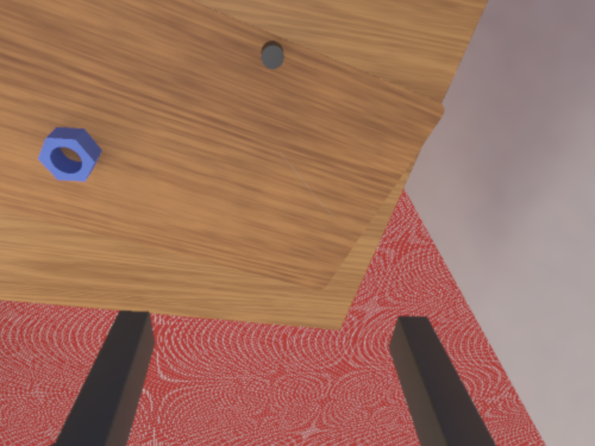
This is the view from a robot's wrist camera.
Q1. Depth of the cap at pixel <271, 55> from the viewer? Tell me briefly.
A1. That's 27.4 cm.

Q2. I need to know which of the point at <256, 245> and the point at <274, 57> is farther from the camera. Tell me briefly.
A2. The point at <256, 245> is the more distant one.

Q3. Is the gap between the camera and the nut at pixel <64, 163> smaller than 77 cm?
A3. Yes.

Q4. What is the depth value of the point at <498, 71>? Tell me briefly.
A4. Depth: 60.4 cm.

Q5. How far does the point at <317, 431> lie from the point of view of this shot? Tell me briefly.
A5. It's roughly 220.2 cm from the lens.

